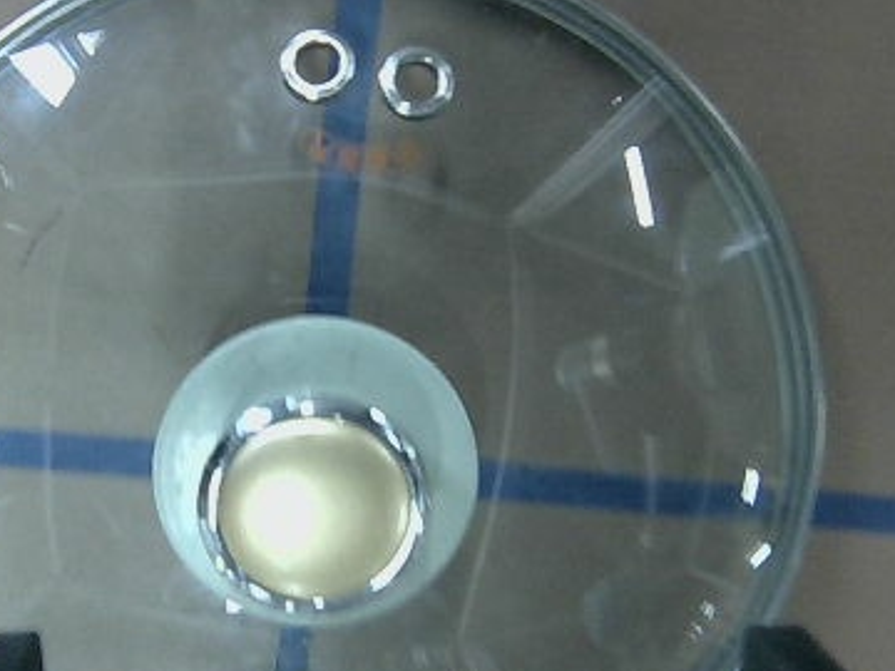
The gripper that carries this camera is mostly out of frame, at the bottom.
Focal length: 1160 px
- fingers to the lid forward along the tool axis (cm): 9
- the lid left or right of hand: left
